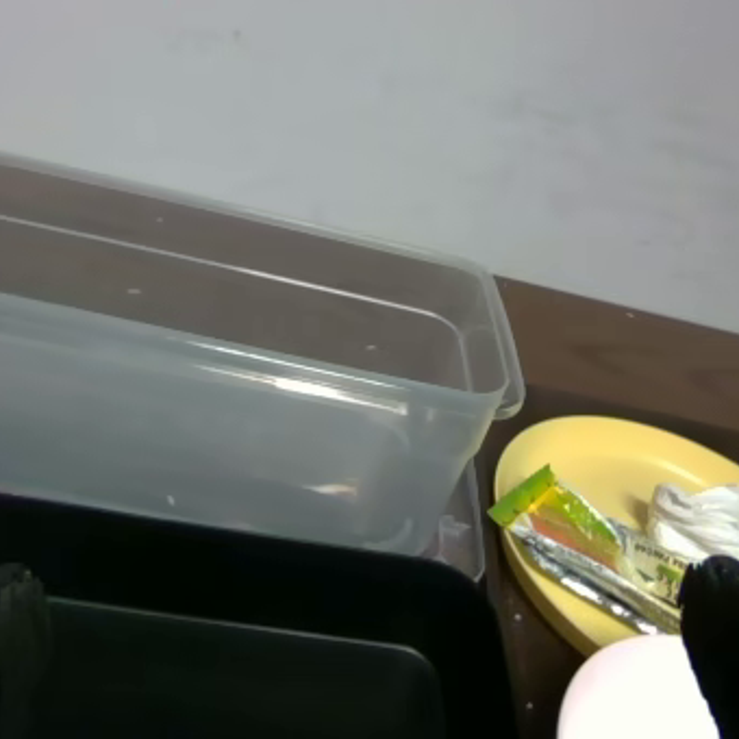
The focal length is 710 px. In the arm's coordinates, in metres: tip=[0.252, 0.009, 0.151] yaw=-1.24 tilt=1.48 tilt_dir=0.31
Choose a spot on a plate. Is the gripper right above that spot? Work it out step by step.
Plate: pixel (611, 457)
Spot straight below the gripper: below the picture
Gap right in the picture: about 0.186 m
Gap up in the picture: about 0.249 m
Picture right, in the arm's axes = (cos(yaw), sin(yaw)) = (cos(-1.24), sin(-1.24)) = (0.325, -0.946)
Picture up, in the arm's axes = (-sin(yaw), cos(yaw)) = (0.946, 0.325)
Move = gap right * picture right + gap up * picture up = 0.186 * (0.325, -0.946) + 0.249 * (0.946, 0.325) = (0.296, -0.095) m
New position = tip + move = (0.252, 0.009) + (0.296, -0.095) = (0.548, -0.086) m
Distance to move = sqrt(0.296^2 + (-0.095)^2) = 0.311 m
Lined up (within 0.02 m)? 0.311 >= 0.02, so no
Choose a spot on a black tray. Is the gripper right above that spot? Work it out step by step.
Black tray: pixel (235, 633)
Spot straight below the gripper: below the picture
Gap right in the picture: about -0.008 m
Gap up in the picture: about 0.109 m
Picture right, in the arm's axes = (cos(yaw), sin(yaw)) = (cos(-1.24), sin(-1.24)) = (0.325, -0.946)
Picture up, in the arm's axes = (-sin(yaw), cos(yaw)) = (0.946, 0.325)
Move = gap right * picture right + gap up * picture up = -0.008 * (0.325, -0.946) + 0.109 * (0.946, 0.325) = (0.101, 0.043) m
New position = tip + move = (0.252, 0.009) + (0.101, 0.043) = (0.353, 0.052) m
Distance to move = sqrt(0.101^2 + 0.043^2) = 0.110 m
Lined up (within 0.02 m)? 0.110 >= 0.02, so no
